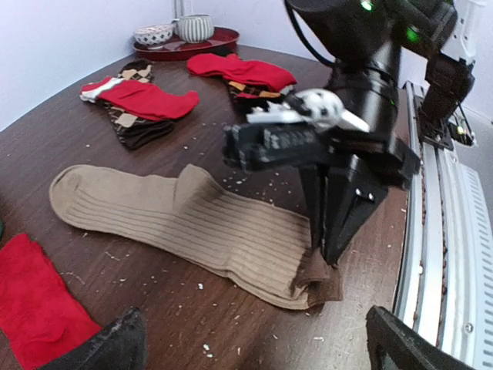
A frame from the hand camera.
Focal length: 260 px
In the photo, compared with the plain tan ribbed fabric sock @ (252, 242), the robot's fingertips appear lower.
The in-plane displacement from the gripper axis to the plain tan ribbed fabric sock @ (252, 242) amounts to 4 mm left and 48 mm down.
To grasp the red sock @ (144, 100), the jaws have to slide left.
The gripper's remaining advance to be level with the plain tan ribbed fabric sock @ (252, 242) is 124 mm.
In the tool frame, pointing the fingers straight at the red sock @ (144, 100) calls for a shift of 179 mm left and 64 mm up.
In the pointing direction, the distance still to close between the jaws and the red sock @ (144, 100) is 329 mm.
